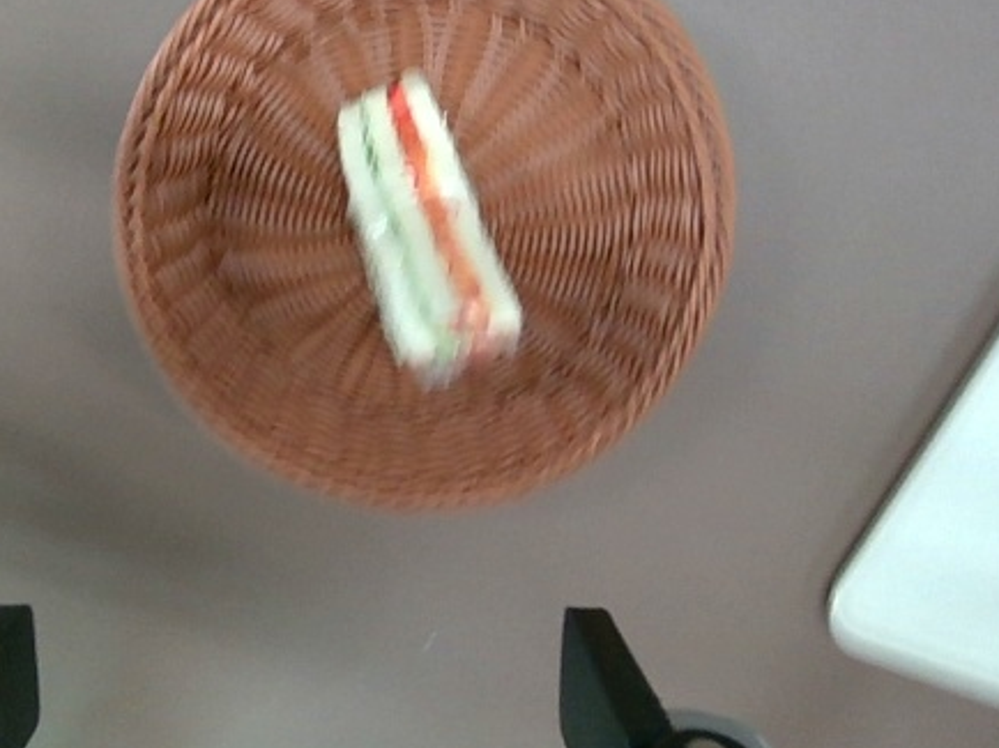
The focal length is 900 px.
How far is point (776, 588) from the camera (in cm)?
54.3
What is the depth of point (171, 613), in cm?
57.0
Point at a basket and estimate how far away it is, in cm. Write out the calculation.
Position in the image: (574, 86)
Endpoints: (116, 203), (733, 203)
Size in pixels = 733 - 116 = 617 px
Actual size ~ 28.8 cm
Distance from the camera = focal length * actual size / size in pixels = 900 * 28.8 / 617 = 42.0 cm
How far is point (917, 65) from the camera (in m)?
0.442
